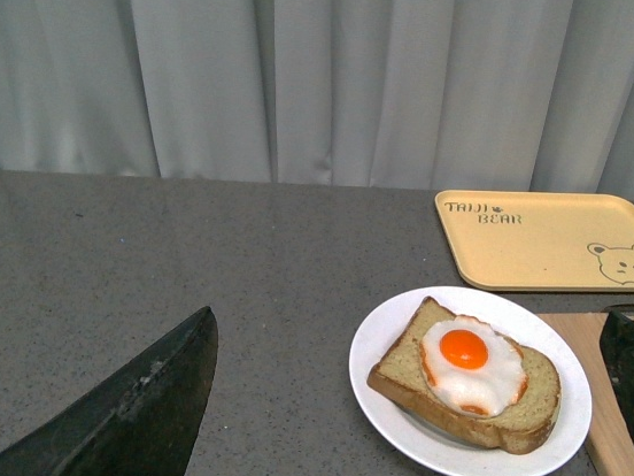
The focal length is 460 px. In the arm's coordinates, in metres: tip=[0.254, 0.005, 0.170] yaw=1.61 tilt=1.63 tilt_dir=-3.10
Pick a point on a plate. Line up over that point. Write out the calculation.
Plate: pixel (424, 443)
Where the gripper would land: below the picture
Gap right in the picture: about 0.043 m
Gap up in the picture: about 0.153 m
Picture right, in the arm's axes = (cos(yaw), sin(yaw)) = (cos(1.61), sin(1.61)) = (-0.039, 0.999)
Picture up, in the arm's axes = (-sin(yaw), cos(yaw)) = (-0.999, -0.039)
Move = gap right * picture right + gap up * picture up = 0.043 * (-0.039, 0.999) + 0.153 * (-0.999, -0.039) = (-0.155, 0.037) m
Goal = tip + move = (0.254, 0.005) + (-0.155, 0.037) = (0.099, 0.042) m
Distance to move = sqrt((-0.155)^2 + 0.037^2) = 0.159 m
Already lined up (within 0.02 m)? 0.159 >= 0.02, so no
